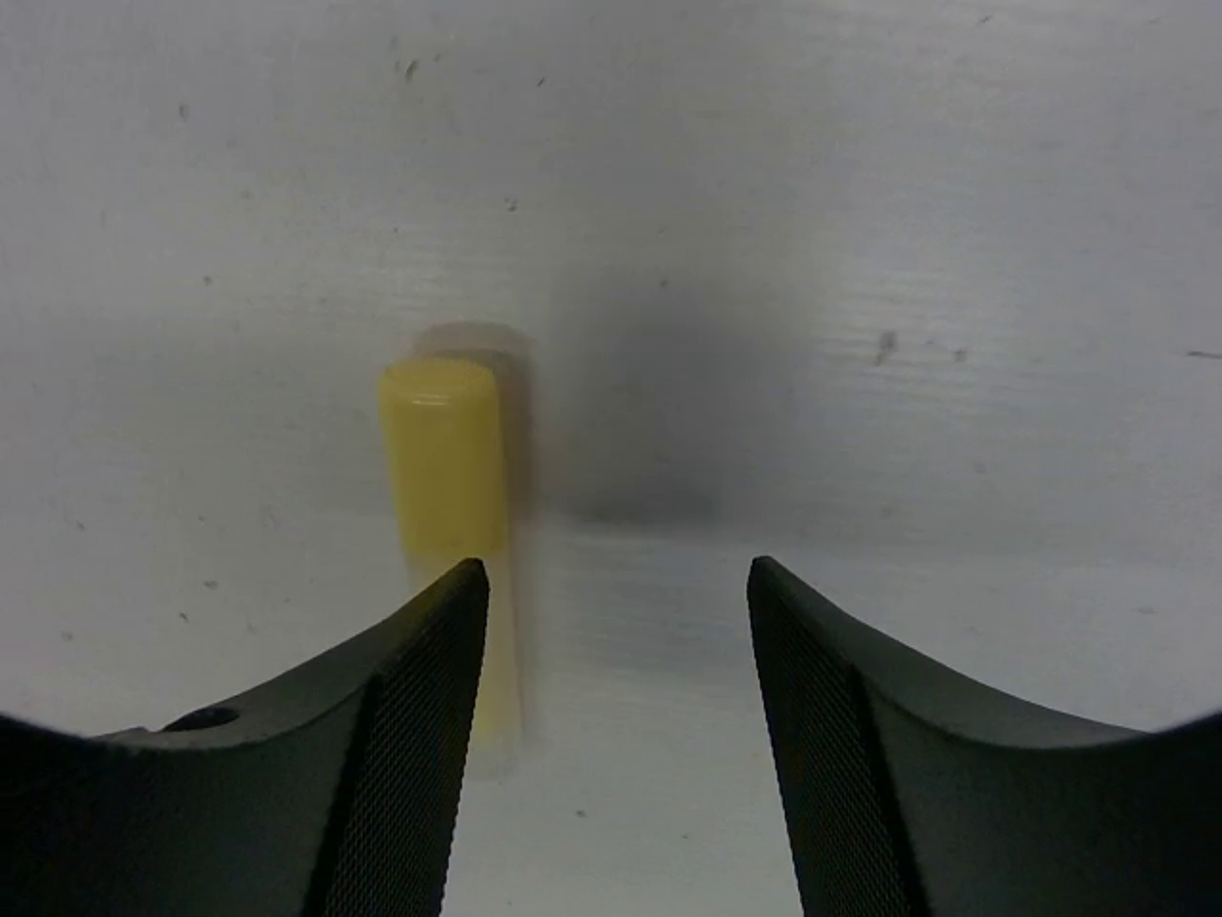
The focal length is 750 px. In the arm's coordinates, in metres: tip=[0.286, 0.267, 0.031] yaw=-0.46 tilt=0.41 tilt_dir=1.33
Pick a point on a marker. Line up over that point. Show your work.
Marker: pixel (445, 474)
Where the gripper would land: (629, 507)
Gap right in the image ≈ -0.036 m
Gap up in the image ≈ 0.014 m
Image right, in the arm's axes = (cos(yaw), sin(yaw)) = (cos(-0.46), sin(-0.46)) = (0.896, -0.444)
Image up, in the arm's axes = (-sin(yaw), cos(yaw)) = (0.444, 0.896)
Move = gap right × image right + gap up × image up = -0.036 × (0.896, -0.444) + 0.014 × (0.444, 0.896) = (-0.026, 0.029) m
Goal = tip + move = (0.286, 0.267) + (-0.026, 0.029) = (0.260, 0.296) m
Length of the move = √((-0.026)² + 0.029²) = 0.039 m
Lined up before moving (within 0.02 m)? 0.039 ≥ 0.02, so no
